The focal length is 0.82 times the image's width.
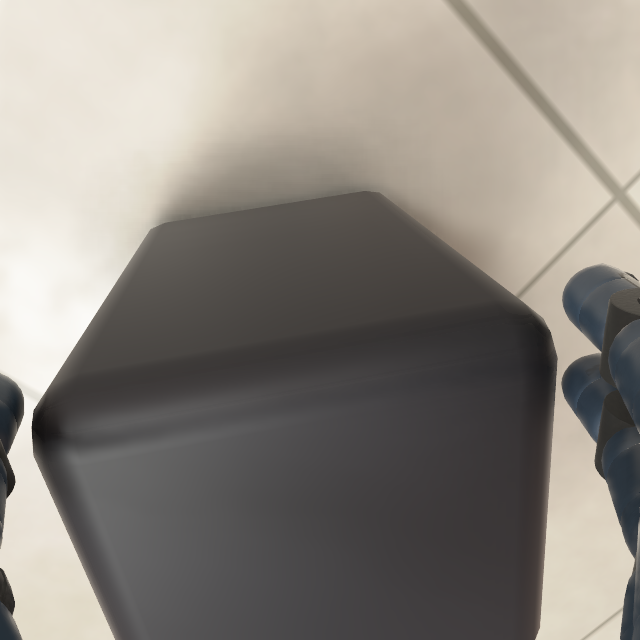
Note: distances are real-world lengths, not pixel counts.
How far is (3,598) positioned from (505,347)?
0.346 feet

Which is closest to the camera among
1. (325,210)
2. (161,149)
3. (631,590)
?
(631,590)

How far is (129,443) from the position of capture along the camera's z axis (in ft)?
0.38

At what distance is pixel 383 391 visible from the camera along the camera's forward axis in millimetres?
119

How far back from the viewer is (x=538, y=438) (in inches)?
5.18

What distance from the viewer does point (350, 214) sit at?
0.23 metres

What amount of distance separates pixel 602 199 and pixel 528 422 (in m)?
0.23

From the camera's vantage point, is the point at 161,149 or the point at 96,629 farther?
the point at 96,629

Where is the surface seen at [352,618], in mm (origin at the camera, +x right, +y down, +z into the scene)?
(9, 83, 147)

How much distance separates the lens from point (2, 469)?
10.0cm

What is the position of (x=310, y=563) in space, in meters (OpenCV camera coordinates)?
(-0.002, 0.063, 0.136)

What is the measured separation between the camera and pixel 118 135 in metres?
0.25

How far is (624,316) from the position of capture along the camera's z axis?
97mm

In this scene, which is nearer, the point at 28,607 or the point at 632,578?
the point at 632,578

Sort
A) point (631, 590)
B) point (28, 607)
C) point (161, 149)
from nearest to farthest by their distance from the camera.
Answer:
1. point (631, 590)
2. point (161, 149)
3. point (28, 607)

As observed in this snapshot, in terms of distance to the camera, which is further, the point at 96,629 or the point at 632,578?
the point at 96,629

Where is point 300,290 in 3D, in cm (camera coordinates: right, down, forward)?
(-0.6, -0.8, 15.2)

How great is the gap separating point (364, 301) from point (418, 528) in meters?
0.06

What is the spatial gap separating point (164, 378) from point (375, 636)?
3.84 inches

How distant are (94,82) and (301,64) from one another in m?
0.10

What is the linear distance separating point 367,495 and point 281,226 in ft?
0.42

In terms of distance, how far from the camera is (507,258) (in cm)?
30.8

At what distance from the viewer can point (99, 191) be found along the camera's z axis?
0.26 metres
